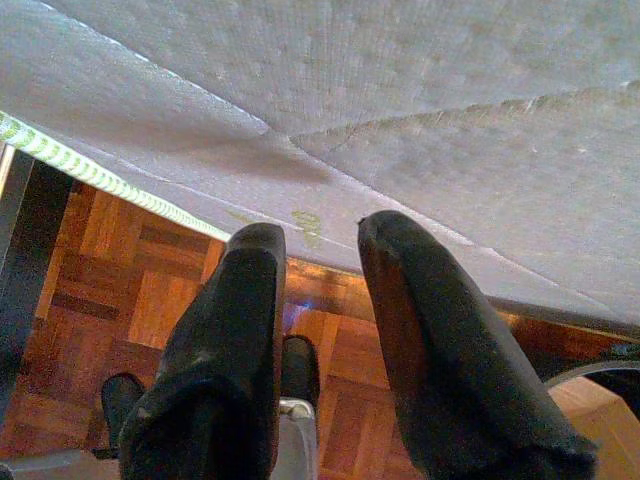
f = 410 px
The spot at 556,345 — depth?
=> About 68.3cm.
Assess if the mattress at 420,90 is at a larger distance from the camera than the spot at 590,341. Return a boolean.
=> False
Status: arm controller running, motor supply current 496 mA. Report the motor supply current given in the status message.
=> 496 mA
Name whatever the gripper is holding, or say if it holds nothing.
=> Nothing held between the fingers
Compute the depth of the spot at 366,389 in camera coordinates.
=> About 68.5cm.
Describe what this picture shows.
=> Two dark gripper fingers point toward a pale grey quilted mattress with light green and white edging, above a brown wooden parquet floor.
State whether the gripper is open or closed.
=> Open
